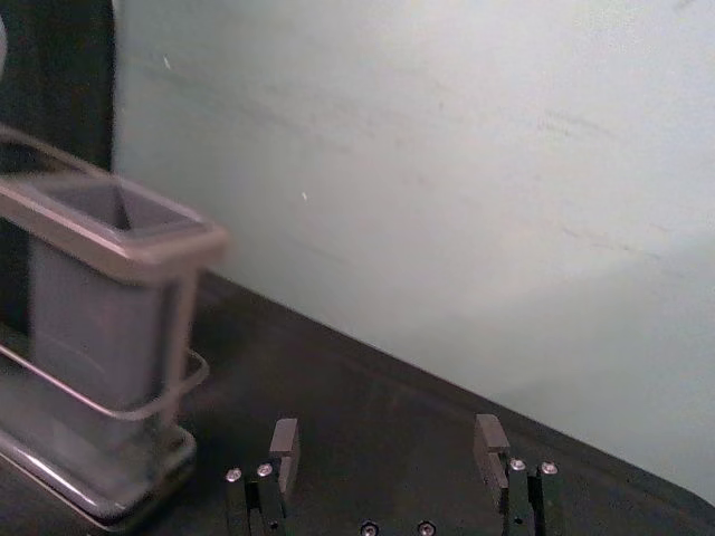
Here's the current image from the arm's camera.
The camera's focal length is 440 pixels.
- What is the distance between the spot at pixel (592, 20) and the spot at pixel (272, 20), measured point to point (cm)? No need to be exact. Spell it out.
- Forty-eight centimetres
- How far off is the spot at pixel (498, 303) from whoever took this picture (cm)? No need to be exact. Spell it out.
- Seventy-two centimetres
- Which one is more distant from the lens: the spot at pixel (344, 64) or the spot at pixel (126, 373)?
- The spot at pixel (344, 64)
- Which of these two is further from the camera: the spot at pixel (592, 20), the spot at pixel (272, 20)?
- The spot at pixel (272, 20)
